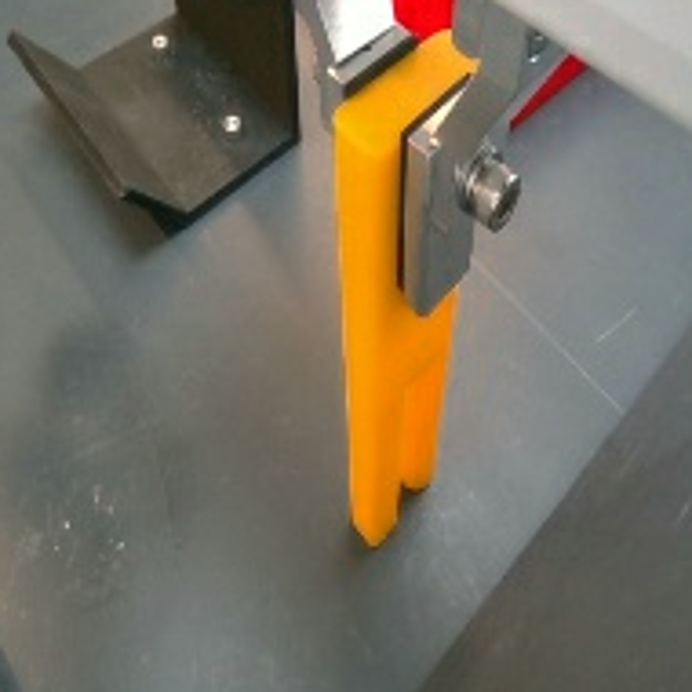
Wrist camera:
Say which is nearer to the lens: the spot at pixel 311,606 or the spot at pixel 187,213.
the spot at pixel 311,606
Depth of the spot at pixel 176,628 from the viewer?
around 22.0 centimetres
In the actual world, the spot at pixel 245,271 is how far from the spot at pixel 311,606?
around 13.3 centimetres
Report the depth value at the spot at pixel 315,468.
around 24.8 centimetres
